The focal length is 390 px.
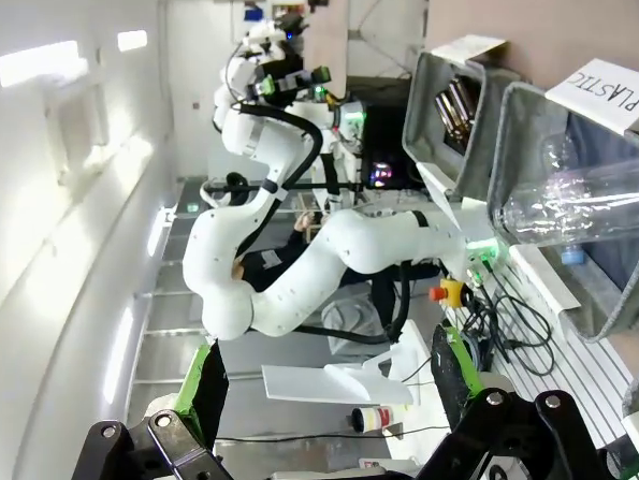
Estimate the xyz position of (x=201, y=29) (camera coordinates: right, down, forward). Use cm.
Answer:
(-156.4, -283.8, 458.0)

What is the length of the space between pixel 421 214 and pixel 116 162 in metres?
3.079

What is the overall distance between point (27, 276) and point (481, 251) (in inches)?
83.87

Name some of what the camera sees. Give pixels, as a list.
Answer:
- plastic bottles (580, 203)

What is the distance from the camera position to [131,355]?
2906 millimetres

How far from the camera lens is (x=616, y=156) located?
37.2 cm

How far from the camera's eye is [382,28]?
226.0cm

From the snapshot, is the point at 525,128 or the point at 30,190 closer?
the point at 525,128

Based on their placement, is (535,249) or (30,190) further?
(30,190)

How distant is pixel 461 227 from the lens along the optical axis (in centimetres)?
84.9

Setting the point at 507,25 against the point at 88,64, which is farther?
the point at 88,64

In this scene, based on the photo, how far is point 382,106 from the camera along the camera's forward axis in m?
1.864

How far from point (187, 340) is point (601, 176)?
132.02 inches

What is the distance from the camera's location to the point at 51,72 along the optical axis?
6.344 feet

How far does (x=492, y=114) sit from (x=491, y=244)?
38.6 centimetres

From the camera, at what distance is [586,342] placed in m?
0.341

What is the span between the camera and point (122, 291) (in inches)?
123.34

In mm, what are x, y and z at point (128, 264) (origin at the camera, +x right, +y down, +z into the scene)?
(-1765, 219, 3328)
